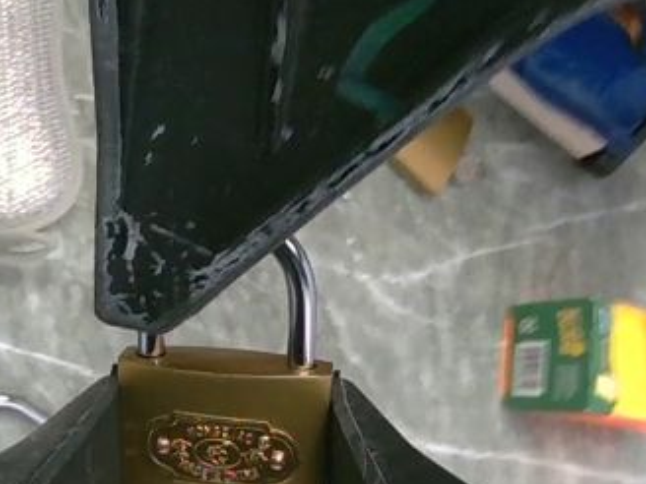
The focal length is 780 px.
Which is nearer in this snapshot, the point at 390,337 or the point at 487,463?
the point at 390,337

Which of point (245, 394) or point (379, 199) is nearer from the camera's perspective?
point (245, 394)

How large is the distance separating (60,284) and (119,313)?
25.8 centimetres

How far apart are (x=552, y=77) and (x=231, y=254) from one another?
433mm

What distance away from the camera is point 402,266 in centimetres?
49.0

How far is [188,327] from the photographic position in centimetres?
39.3

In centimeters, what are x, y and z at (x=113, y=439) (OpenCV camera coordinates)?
(-3.6, 3.4, 13.0)

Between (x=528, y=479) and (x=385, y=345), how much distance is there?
15.7 cm

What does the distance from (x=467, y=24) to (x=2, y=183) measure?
280 mm

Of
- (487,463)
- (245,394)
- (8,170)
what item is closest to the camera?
(245,394)

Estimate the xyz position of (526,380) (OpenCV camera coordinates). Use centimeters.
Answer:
(13.2, 9.2, 51.5)

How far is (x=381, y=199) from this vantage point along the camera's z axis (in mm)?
487

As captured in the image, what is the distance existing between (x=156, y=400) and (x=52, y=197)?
0.240m

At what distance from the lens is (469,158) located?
0.538m

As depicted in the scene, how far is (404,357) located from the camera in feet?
1.577

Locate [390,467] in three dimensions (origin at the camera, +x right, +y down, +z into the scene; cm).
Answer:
(0.9, 2.9, 9.8)

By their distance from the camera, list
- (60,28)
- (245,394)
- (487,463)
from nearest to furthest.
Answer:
(245,394)
(60,28)
(487,463)

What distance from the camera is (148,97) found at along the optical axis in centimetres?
10.6

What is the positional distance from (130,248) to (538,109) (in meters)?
0.461

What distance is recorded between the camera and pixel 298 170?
4.21 inches

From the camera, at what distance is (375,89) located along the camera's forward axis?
10.3 cm

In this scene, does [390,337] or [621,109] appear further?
[621,109]

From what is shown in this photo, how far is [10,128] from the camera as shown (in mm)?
337
